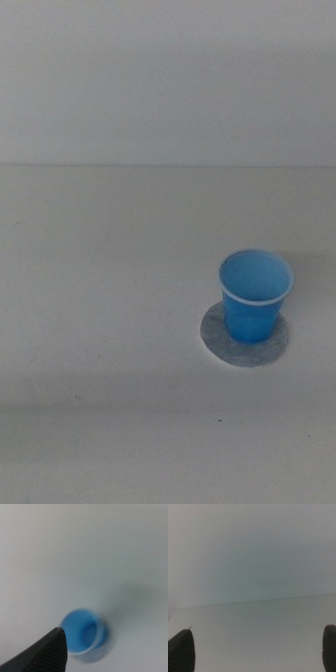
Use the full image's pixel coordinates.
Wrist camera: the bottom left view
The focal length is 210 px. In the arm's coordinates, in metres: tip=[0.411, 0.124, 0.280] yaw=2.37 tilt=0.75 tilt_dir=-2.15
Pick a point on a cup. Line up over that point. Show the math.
Cup: at (83, 634)
Going straight down, the gripper lands at: (150, 666)
Gap right in the picture ~ -0.117 m
Gap up in the picture ~ 0.052 m
Picture right, in the arm's axes = (cos(yaw), sin(yaw)) = (cos(2.37), sin(2.37)) = (-0.717, 0.697)
Picture up, in the arm's axes = (-sin(yaw), cos(yaw)) = (-0.697, -0.717)
Move = gap right * picture right + gap up * picture up = -0.117 * (-0.717, 0.697) + 0.052 * (-0.697, -0.717) = (0.048, -0.119) m
Target = tip + move = (0.411, 0.124) + (0.048, -0.119) = (0.459, 0.005) m
Length of the move = sqrt(0.048**2 + (-0.119)**2) = 0.128 m
Lined up before moving (within 0.02 m)? 0.128 >= 0.02, so no
